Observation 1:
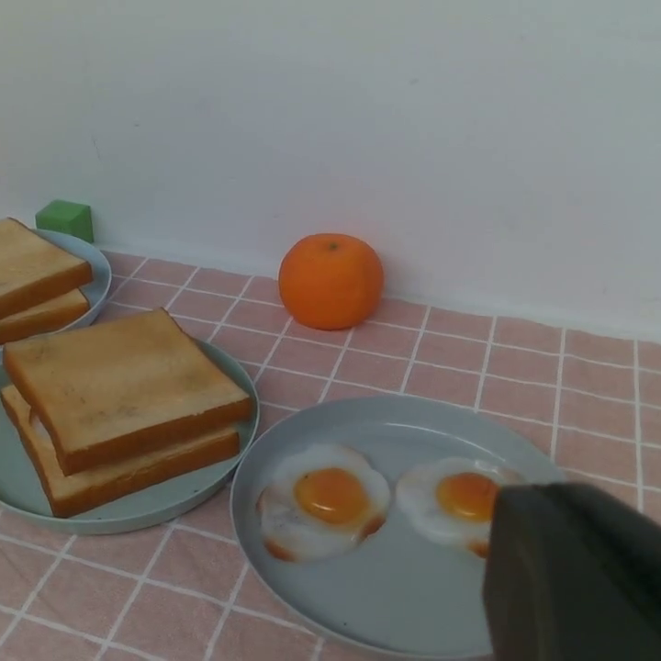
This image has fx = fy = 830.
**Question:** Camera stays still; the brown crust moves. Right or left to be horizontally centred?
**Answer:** right

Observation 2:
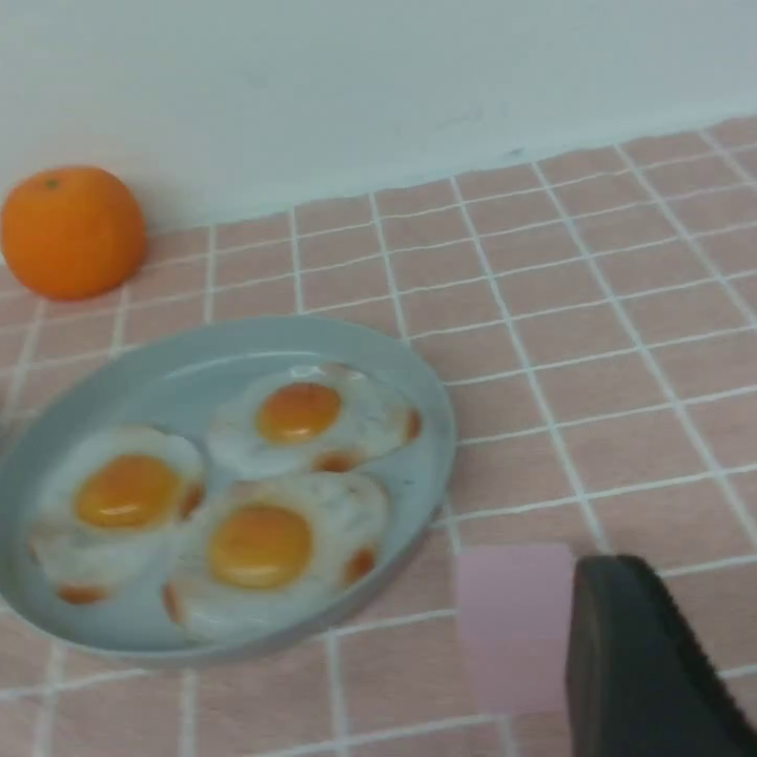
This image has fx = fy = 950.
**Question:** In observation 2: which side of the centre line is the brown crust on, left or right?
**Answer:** left

